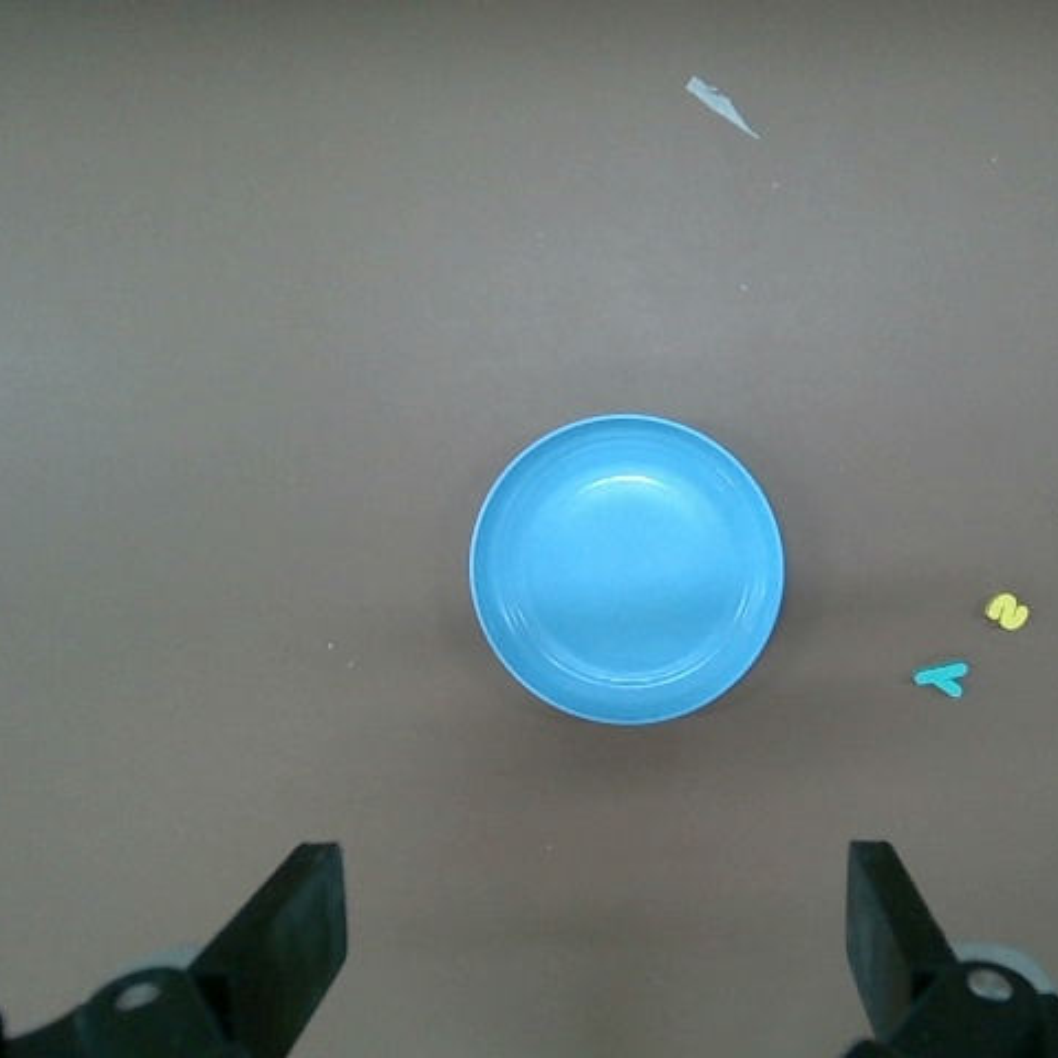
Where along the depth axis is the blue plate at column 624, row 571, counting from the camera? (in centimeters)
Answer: 55.6
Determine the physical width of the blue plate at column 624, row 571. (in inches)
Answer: 7.8
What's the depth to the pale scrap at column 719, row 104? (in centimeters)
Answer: 52.5
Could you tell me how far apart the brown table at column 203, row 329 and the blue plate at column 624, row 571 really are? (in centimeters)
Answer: 31.5
